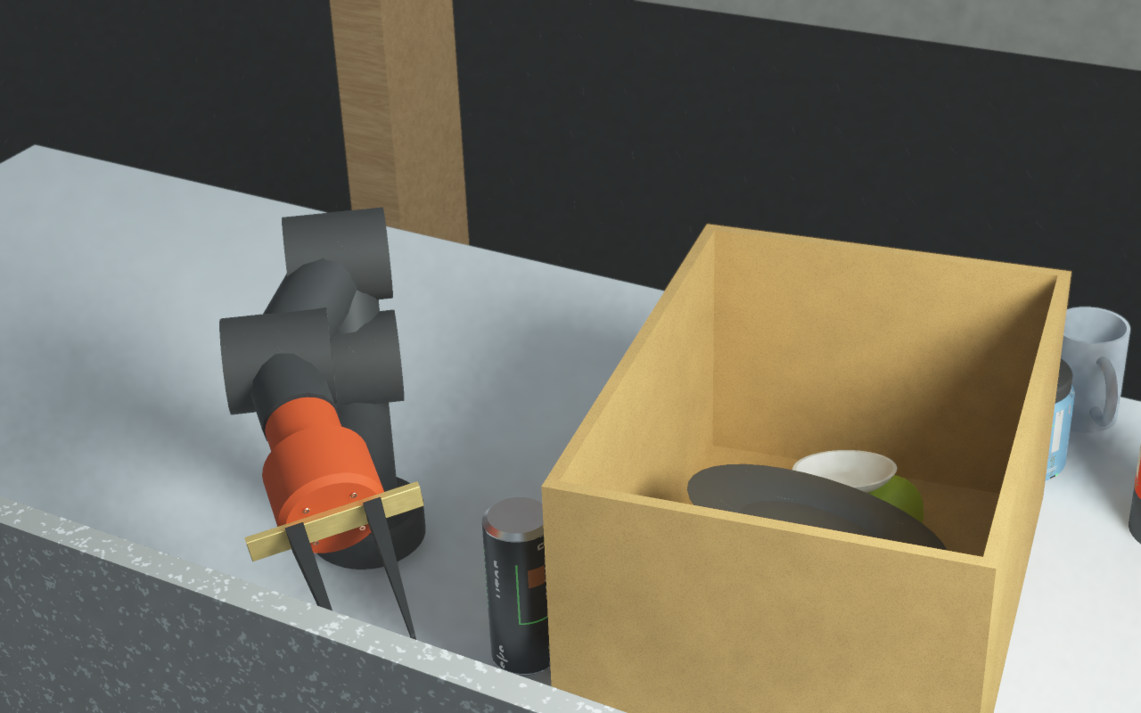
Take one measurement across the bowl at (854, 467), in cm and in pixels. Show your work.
True size ≈ 7.0 cm
Edge pixels: (812, 454), (890, 478)
Apparent size = √((890 - 812)² + (478 - 454)²) = 82 px
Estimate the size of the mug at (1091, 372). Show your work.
True size ≈ 11.3 cm
Edge pixels: (1084, 432), (1099, 309)
Apparent size = √((1099 - 1084)² + (432 - 309)²) = 124 px
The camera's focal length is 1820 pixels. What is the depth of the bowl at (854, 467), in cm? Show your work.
Distance from the camera = focal length · true size / apparent size = 1820 · 7.0 / 82 = 155.4 cm
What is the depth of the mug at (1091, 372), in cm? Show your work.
Distance from the camera = focal length · true size / apparent size = 1820 · 11.3 / 124 = 165.9 cm
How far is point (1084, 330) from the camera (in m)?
1.66
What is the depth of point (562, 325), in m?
1.84
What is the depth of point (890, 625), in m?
1.18
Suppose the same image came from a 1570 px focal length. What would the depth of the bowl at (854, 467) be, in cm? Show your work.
Distance from the camera = focal length · true size / apparent size = 1570 · 7.0 / 82 = 134.0 cm
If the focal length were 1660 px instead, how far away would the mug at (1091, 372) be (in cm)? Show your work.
Distance from the camera = focal length · true size / apparent size = 1660 · 11.3 / 124 = 151.3 cm
